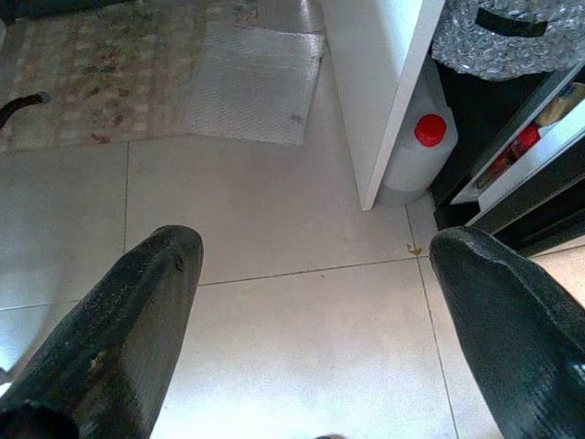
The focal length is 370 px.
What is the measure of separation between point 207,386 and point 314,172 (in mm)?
448

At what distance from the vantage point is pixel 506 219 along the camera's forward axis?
1.746 ft

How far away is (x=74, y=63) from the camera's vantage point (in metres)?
0.888

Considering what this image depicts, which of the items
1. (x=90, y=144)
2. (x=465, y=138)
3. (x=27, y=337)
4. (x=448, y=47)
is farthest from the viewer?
(x=90, y=144)

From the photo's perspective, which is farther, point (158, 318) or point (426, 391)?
point (426, 391)

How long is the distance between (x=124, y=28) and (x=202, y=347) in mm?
785

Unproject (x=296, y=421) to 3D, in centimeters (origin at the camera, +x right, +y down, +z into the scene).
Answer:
(-0.2, 34.1, 62.0)

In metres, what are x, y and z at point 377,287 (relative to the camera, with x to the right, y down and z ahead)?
(0.148, 0.127, 0.682)

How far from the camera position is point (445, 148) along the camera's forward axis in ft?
1.766

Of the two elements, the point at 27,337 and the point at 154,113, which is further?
the point at 154,113

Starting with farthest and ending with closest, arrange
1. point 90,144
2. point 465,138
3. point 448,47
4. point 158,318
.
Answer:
1. point 90,144
2. point 465,138
3. point 448,47
4. point 158,318

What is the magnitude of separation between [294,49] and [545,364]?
89.7 centimetres

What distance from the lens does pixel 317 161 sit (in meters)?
0.768

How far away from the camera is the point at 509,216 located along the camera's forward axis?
1.705 feet

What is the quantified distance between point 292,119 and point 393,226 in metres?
0.312

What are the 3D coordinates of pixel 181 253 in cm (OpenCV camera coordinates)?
(-2.7, 0.8, 8.6)

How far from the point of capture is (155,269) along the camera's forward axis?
0.074 meters

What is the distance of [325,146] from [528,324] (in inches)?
28.88

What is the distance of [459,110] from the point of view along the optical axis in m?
0.537

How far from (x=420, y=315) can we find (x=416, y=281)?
0.062 m

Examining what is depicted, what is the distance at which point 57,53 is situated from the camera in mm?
901

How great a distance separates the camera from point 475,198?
26.21 inches
